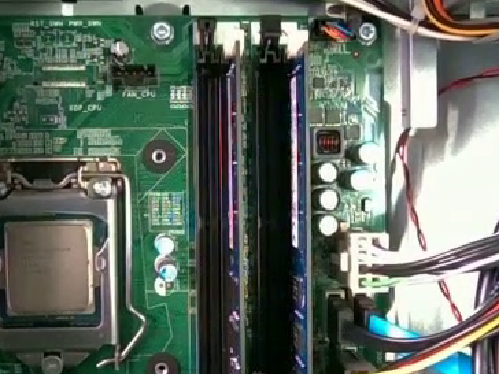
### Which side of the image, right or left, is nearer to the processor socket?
left

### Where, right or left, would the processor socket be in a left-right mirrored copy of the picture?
right

